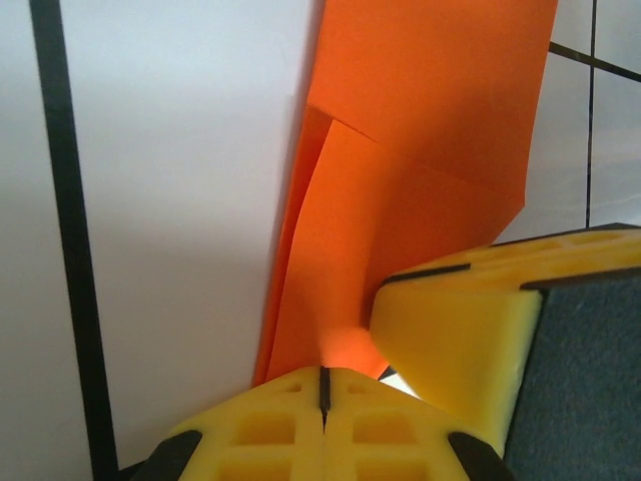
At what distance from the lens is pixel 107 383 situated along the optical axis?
0.226 feet

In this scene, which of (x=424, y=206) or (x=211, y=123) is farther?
(x=424, y=206)

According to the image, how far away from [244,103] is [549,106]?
0.13 metres

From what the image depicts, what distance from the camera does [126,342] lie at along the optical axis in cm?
7.0

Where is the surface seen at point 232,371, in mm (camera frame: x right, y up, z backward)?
(-18, -27, -83)

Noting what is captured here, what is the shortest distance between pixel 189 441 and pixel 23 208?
44mm

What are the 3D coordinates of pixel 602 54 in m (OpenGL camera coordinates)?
(0.127, 0.084, -0.176)

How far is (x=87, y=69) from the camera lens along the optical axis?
0.209 ft

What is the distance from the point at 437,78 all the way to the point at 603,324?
0.253 ft

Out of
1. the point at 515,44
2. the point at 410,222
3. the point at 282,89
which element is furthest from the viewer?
the point at 515,44

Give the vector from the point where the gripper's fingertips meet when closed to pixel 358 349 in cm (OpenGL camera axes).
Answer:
(0.9, 0.7, -0.7)

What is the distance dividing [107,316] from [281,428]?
0.121 ft

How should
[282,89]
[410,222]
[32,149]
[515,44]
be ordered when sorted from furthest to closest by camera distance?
[515,44] → [410,222] → [282,89] → [32,149]

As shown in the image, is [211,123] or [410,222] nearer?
[211,123]

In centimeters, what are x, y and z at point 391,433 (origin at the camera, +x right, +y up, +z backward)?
(1.3, -3.5, -7.3)

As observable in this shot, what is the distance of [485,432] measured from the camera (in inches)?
2.84

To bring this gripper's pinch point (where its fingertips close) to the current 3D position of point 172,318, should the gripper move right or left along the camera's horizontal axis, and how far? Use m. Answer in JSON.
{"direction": "left", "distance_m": 0.029}

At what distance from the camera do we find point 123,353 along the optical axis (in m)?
0.07

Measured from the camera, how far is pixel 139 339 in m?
0.07

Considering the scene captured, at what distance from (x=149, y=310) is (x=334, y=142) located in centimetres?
5.3

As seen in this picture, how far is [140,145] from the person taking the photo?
0.07 meters

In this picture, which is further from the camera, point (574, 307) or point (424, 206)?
point (424, 206)

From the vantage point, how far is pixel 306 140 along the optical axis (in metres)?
0.09

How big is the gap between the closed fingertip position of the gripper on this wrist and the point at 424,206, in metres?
0.06

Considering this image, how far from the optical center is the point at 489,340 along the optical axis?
7.1 centimetres

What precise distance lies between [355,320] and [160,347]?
1.84 inches

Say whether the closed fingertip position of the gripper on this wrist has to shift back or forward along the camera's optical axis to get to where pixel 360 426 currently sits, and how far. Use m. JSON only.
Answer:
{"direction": "back", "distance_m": 0.022}
